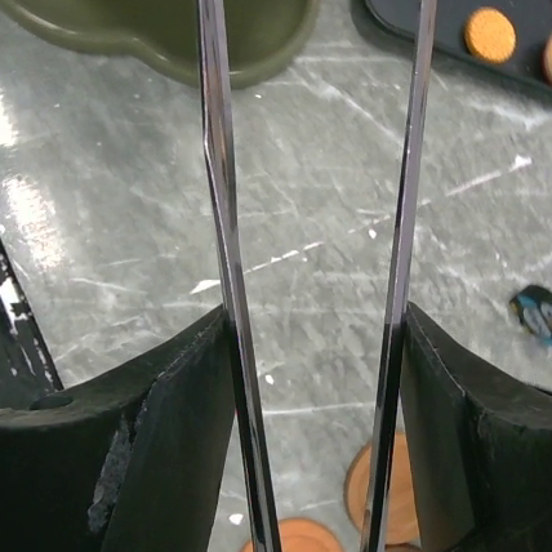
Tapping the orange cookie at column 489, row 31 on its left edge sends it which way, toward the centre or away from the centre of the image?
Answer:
away from the centre
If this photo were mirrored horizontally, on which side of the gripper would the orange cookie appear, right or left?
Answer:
left
